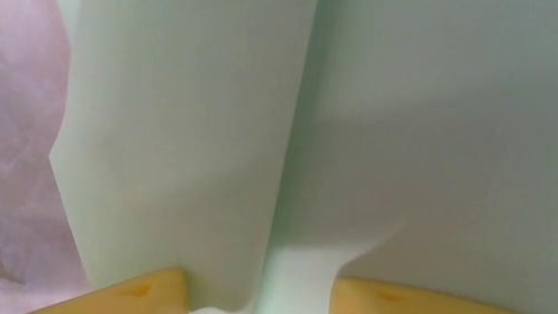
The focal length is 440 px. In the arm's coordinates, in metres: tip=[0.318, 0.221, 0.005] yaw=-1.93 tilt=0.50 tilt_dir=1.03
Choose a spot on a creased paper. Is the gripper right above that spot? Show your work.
Creased paper: pixel (357, 72)
Going straight down, the gripper lands at: (272, 285)
Offset right in the image ≈ 0.016 m
Offset up in the image ≈ 0.049 m
Image right, in the arm's axes = (cos(yaw), sin(yaw)) = (cos(-1.93), sin(-1.93)) = (-0.352, -0.936)
Image up, in the arm's axes = (-sin(yaw), cos(yaw)) = (0.936, -0.352)
Move = offset right × image right + offset up × image up = 0.016 × (-0.352, -0.936) + 0.049 × (0.936, -0.352) = (0.040, -0.032) m
New position = tip + move = (0.318, 0.221) + (0.040, -0.032) = (0.358, 0.189) m
Distance to move = √(0.040² + (-0.032)²) = 0.051 m
Lined up (within 0.02 m)? 0.051 ≥ 0.02, so no
